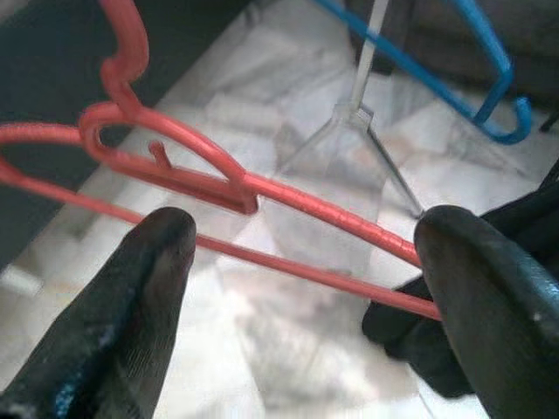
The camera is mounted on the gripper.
Query: Estimate the distance from the camera to the spot at (278,375). In cm, please. Digits only.
Result: 75.0
Query: Which is further off, the spot at (295,322) or the spot at (487,325)?
Result: spot at (295,322)
Query: I'd like the distance from the camera to the spot at (243,129). In cm, please. Digits only.
Result: 109.8
Query: Is it the spot at (500,323) or the spot at (414,188) that's closer to the camera?
Result: spot at (500,323)
Query: how far between the spot at (495,324) and the spot at (414,188)
In cm, please. Digits only.
Result: 93.2
Query: How far away from the viewer does the spot at (495,324) sit (cm)? Digits only.
Result: 6.6
